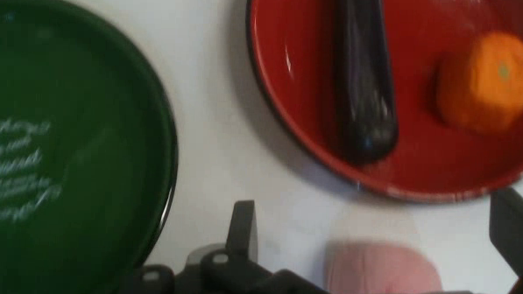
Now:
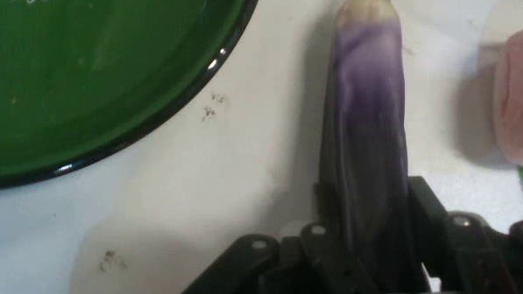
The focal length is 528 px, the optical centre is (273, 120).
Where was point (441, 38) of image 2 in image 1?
[296, 235]
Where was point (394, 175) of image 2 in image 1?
out of view
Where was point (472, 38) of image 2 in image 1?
[319, 235]
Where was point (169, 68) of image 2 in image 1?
[102, 267]
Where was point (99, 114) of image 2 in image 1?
out of view
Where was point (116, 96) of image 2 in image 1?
[65, 286]
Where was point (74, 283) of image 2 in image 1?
out of view
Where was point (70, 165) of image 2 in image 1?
out of view
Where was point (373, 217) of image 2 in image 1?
out of view
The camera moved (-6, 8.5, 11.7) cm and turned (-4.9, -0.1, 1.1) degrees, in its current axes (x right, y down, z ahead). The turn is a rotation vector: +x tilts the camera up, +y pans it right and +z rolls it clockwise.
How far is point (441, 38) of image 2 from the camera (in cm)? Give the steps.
In image 1: (296, 235)
Lens distortion: small
Without the rotation = (296, 235) rotated by (4.9, 0.1, -1.1) degrees = (298, 188)
Shift in y = 188 - 38 = 150 px
Pixels from centre = 188 - 120 = 68 px
Depth = (focal length * move down - pixels from centre * move ahead) / shift = (528 * 8.5 - 68 * 11.7) / 150 = (4488 - 795.6) / 150 = 3692.4 / 150 = 24.6 cm
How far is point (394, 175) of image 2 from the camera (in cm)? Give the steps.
In image 1: out of view, so can't triangulate
Depth by eye ≈ 17.3 cm
